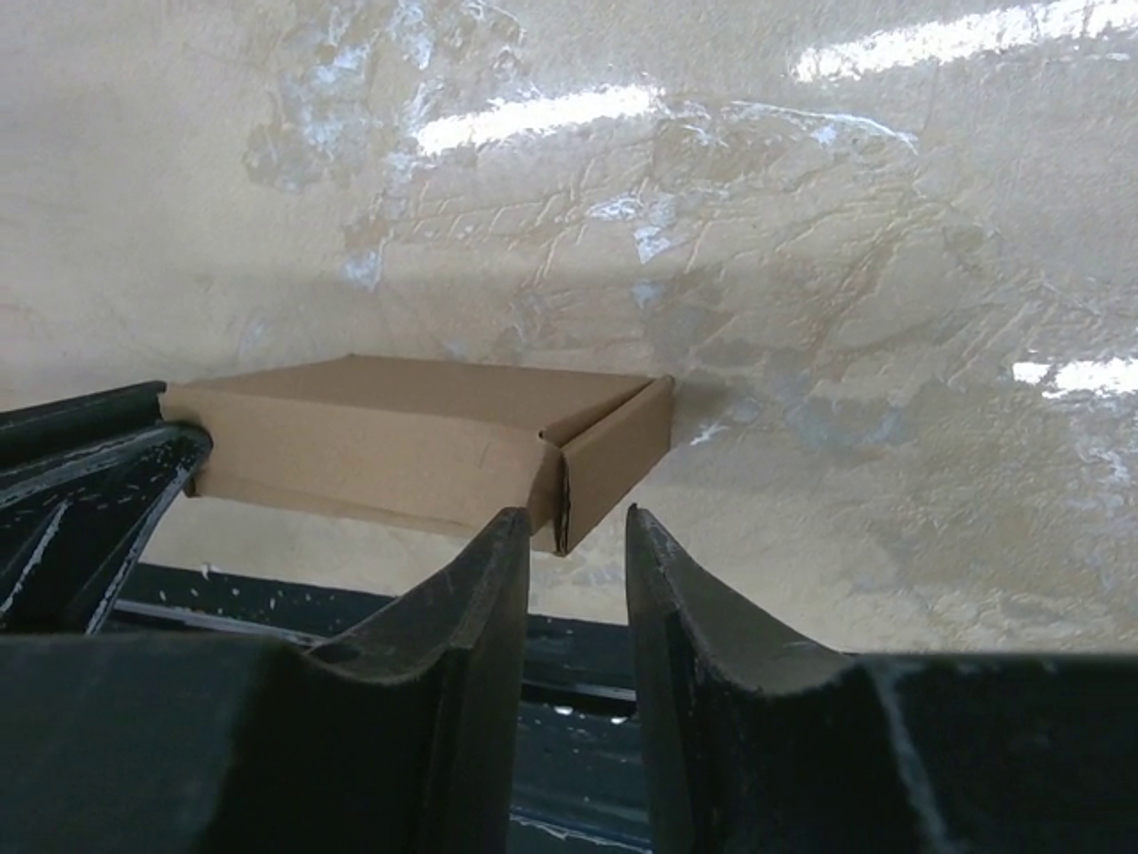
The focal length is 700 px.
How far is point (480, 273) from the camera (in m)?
0.24
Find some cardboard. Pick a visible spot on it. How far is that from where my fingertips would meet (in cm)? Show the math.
Where the fingertips would meet: at (576, 522), depth ≈ 14.9 cm
Cardboard: at (432, 445), depth ≈ 16.6 cm
Forward = object depth - fingertip depth = 16.6 - 14.9 = 1.7 cm
Right of the fingertips ≈ -3.4 cm
Down from the fingertips ≈ -1.6 cm
Straight-line distance = √(forward² + right² + down²) = √(1.7² + (-3.4)² + (-1.6)²) = 4.1 cm
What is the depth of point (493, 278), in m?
0.24
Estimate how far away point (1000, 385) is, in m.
0.19
